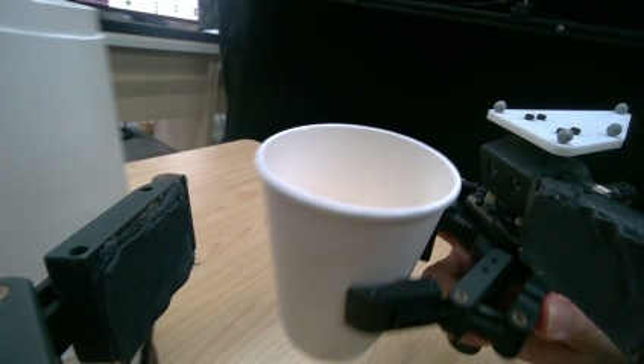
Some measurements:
Q: How far is the point at 571,203 to the point at 44,78?
A: 241 mm B: 164 mm
A: B
Q: Find the distance between the point at 289,296 and the point at 330,103.
A: 638 mm B: 1103 mm
A: B
Q: Guess how far the point at 289,296 is from the lens.
A: 56 mm B: 79 mm C: 110 mm D: 155 mm
A: D
